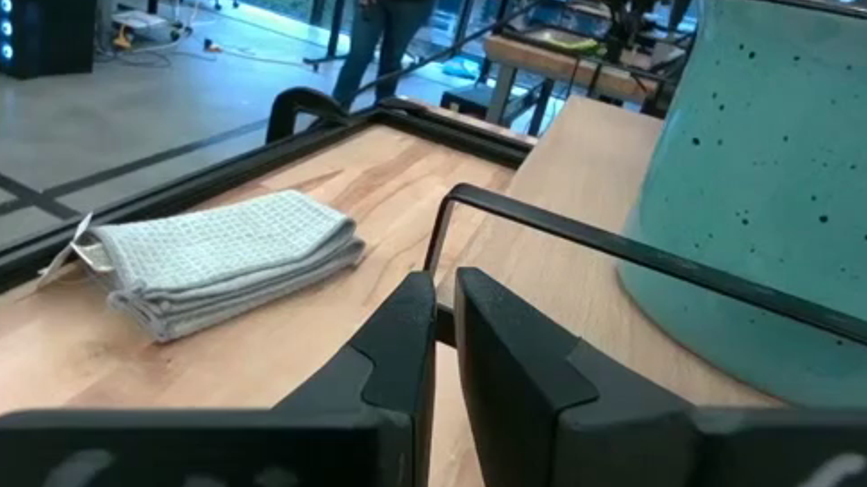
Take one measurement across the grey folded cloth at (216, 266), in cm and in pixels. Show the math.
Physical size ≈ 18.3 cm
Endpoints: (109, 283), (362, 245)
Size in the image = √((362 − 109)² + (283 − 245)²) = 256 px
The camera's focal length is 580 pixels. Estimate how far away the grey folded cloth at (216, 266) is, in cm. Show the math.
Depth = focal length × physical size ÷ size in the image = 580 × 18.3 ÷ 256 = 41.5 cm
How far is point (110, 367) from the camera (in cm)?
31.2
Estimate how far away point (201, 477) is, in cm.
3.6
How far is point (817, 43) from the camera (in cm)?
14.4
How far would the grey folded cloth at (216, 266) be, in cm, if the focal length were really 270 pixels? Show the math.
Depth = focal length × physical size ÷ size in the image = 270 × 18.3 ÷ 256 = 19.3 cm
